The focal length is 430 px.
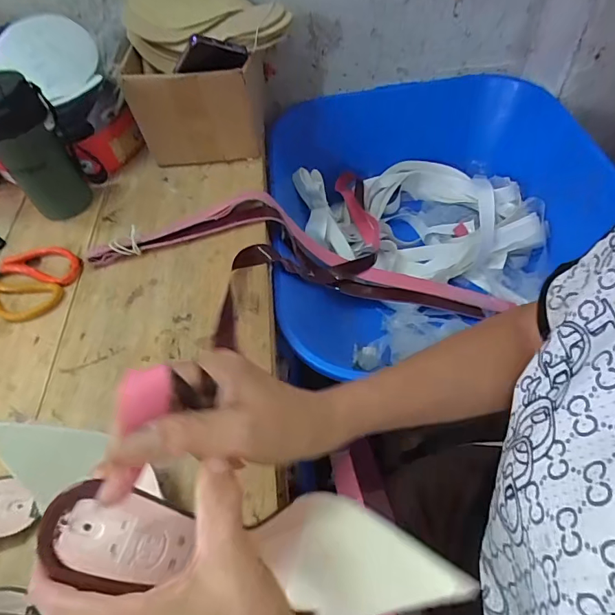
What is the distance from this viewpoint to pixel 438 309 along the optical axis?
0.683m

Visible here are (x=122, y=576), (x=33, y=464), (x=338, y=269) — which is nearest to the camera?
(x=122, y=576)

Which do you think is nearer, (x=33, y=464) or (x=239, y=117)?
(x=33, y=464)

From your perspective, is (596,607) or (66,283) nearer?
(596,607)

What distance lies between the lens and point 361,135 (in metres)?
0.938

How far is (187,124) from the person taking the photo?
1.897 feet

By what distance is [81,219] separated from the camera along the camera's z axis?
605mm

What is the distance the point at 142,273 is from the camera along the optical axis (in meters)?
0.546

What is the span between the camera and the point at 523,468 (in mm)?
252

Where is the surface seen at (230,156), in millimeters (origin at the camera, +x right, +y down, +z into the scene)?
(-116, -230, 644)

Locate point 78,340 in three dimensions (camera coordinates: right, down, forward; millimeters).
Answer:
(-257, 35, 502)

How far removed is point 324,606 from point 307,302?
406 mm

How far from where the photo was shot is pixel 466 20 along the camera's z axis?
74.3 cm

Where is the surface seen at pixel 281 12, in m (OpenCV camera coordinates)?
(-0.037, -0.418, 0.583)

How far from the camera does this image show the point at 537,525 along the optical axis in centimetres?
23.4

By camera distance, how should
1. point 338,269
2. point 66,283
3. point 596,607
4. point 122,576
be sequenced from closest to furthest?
point 596,607 < point 122,576 < point 66,283 < point 338,269

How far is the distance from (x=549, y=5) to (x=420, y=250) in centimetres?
46.8

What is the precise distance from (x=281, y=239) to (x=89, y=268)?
0.820 feet

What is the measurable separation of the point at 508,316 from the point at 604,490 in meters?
0.188

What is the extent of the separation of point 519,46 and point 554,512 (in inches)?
33.20

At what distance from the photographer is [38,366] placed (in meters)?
0.488

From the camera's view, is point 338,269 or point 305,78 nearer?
point 338,269

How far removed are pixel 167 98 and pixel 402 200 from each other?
48.2 cm
